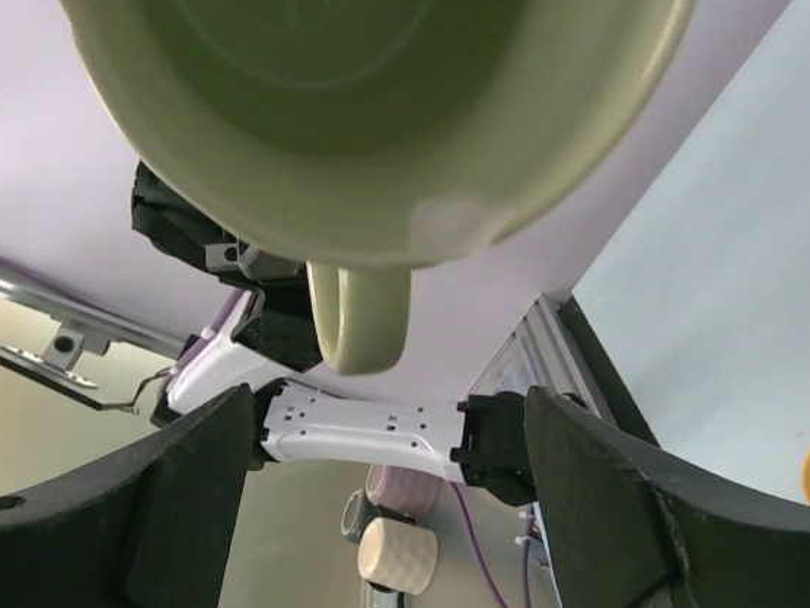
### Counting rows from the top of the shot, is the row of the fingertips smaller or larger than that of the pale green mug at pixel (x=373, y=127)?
larger

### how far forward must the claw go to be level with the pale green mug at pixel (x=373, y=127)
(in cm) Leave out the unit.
4

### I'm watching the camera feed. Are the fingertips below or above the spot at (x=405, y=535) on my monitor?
above

